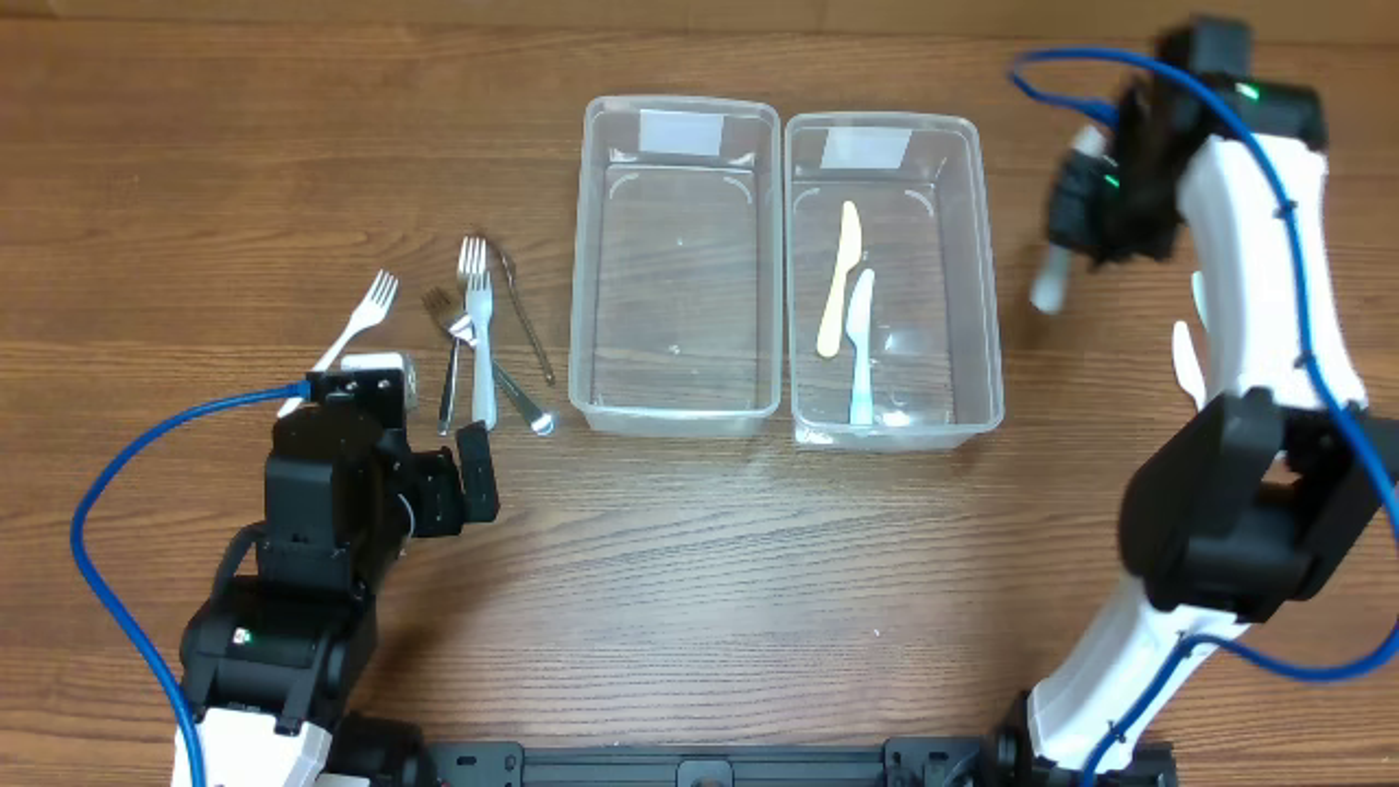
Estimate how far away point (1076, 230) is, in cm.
76.3
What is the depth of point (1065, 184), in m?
0.77
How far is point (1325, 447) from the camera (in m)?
0.51
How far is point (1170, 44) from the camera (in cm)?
68.6
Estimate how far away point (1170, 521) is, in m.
0.52
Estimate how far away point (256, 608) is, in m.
0.51
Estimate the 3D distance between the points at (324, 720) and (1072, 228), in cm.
61.4
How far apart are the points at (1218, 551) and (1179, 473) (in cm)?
4.6
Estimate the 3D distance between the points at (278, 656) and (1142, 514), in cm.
46.2
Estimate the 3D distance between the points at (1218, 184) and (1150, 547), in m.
0.21
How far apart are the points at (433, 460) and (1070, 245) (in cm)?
50.6
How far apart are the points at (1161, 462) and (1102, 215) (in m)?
0.27
